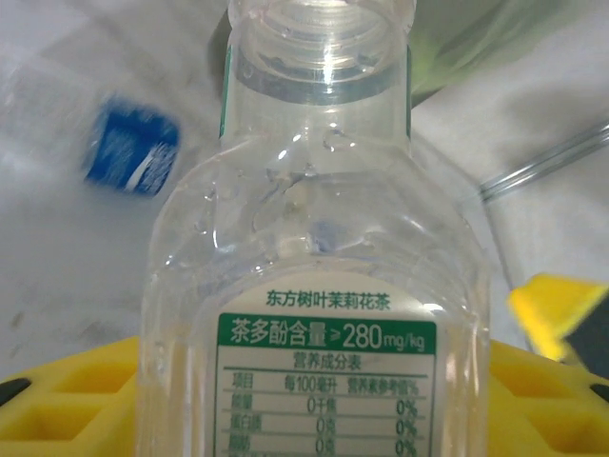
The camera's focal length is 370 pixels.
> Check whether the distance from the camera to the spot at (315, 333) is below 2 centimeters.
no
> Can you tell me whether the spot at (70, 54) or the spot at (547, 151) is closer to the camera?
The nearer one is the spot at (70, 54).
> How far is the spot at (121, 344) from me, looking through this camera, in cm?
7.9 centimeters.
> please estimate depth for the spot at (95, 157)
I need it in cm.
22.1 centimeters.
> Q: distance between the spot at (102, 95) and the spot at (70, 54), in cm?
Just about 4.1 centimeters.
